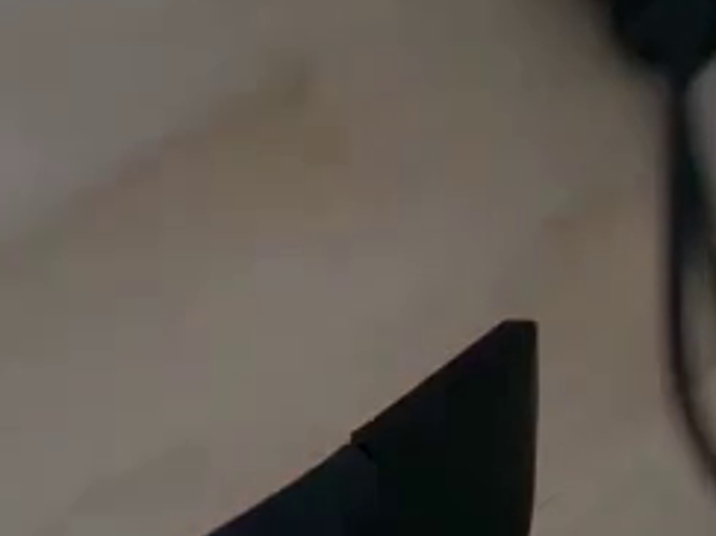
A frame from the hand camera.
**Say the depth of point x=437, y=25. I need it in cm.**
16.9 centimetres.

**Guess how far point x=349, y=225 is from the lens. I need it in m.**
0.181 metres.

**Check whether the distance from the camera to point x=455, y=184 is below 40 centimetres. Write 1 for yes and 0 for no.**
1

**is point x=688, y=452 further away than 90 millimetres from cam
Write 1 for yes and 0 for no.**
1

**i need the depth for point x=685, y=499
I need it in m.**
0.204 metres.

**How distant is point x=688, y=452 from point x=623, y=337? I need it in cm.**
3.3 centimetres.

